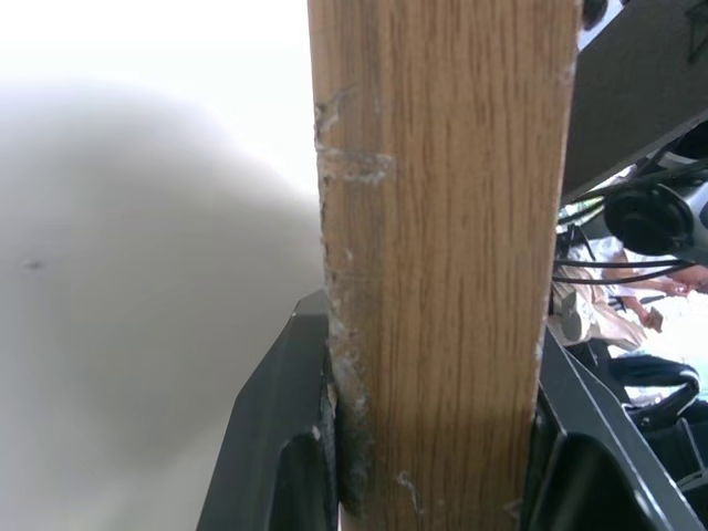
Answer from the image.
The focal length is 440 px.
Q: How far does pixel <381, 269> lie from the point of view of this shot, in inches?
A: 2.3 inches
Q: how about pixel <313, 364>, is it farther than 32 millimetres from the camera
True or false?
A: true
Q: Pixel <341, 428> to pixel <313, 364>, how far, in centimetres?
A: 1.0 centimetres
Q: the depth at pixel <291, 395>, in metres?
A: 0.063 metres
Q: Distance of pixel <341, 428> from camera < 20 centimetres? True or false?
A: true
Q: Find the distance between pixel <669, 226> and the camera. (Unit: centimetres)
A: 30.1 centimetres
